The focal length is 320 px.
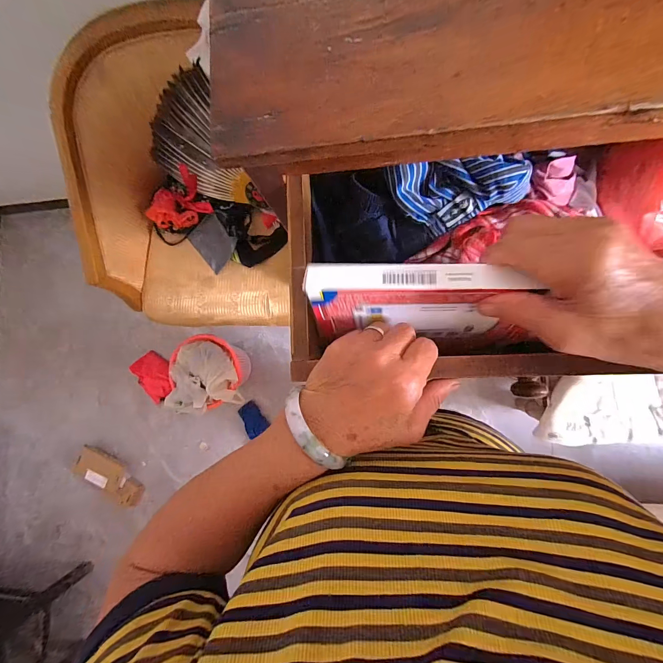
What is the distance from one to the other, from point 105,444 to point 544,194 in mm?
1757

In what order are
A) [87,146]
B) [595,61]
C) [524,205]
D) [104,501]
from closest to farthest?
[595,61], [524,205], [87,146], [104,501]

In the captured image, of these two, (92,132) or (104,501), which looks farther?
(104,501)

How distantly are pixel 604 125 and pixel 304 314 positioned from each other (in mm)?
245

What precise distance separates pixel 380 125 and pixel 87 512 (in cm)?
188.9

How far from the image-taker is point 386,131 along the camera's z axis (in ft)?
0.720

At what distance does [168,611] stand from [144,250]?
0.994 meters

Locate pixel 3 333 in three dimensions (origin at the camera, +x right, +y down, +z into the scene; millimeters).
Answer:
(-1647, 8, 1589)

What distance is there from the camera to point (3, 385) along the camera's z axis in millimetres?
1544

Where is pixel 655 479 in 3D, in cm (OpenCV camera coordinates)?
(113.8, 51.7, 117.2)

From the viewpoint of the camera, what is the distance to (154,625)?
0.212 metres

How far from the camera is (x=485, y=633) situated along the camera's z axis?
0.167 metres

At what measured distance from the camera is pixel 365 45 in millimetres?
221

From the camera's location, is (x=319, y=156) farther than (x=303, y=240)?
No

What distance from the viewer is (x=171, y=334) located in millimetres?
1520

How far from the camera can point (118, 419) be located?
1477 mm

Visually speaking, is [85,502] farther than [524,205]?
Yes

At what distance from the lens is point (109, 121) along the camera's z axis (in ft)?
2.589

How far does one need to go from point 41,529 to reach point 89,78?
5.862 ft

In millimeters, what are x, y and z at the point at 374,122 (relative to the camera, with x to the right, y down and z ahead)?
(29, -144, 220)

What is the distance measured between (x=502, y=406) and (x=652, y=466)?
1.713 feet

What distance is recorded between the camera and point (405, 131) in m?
0.217

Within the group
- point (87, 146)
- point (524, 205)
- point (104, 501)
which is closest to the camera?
point (524, 205)
